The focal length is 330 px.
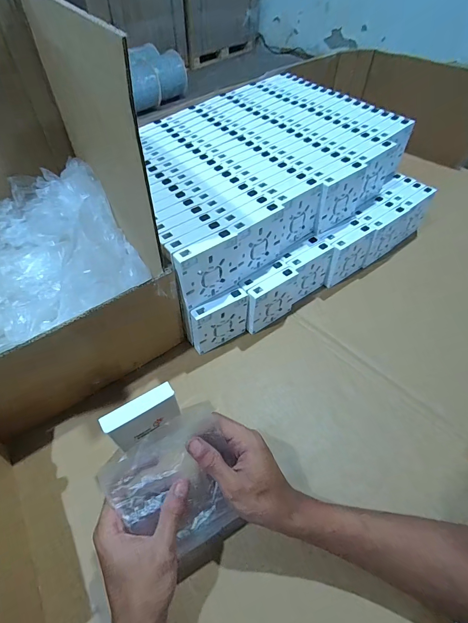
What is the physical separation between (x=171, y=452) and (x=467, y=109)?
36.41 inches

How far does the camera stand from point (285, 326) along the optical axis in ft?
1.764

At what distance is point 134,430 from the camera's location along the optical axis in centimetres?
36.9

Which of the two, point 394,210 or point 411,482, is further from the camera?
point 394,210

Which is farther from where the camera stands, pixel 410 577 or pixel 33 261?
pixel 33 261

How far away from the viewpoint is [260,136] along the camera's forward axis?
1.938 ft

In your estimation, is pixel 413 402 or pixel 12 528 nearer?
pixel 12 528

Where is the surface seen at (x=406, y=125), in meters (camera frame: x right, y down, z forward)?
(0.291, -0.315, 0.603)

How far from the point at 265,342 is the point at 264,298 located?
7.5 centimetres

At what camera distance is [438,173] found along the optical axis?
2.975ft

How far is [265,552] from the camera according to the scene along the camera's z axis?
1.116 ft

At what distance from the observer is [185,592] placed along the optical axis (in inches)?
12.23

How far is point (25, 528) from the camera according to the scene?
346 mm

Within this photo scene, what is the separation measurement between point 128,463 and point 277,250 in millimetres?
358

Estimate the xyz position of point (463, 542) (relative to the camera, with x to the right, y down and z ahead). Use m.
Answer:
(0.208, 0.212, 0.304)

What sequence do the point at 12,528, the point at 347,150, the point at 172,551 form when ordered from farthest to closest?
1. the point at 347,150
2. the point at 12,528
3. the point at 172,551

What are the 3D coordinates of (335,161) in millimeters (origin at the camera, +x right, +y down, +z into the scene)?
(154, -231, 535)

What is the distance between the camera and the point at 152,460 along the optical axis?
304 mm

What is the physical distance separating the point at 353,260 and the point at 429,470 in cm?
33.8

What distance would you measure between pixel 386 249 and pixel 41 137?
23.57 inches

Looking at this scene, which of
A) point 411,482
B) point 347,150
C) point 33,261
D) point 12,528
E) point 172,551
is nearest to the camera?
point 172,551

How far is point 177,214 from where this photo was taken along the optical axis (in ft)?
1.463

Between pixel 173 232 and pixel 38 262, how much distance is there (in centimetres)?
21.0
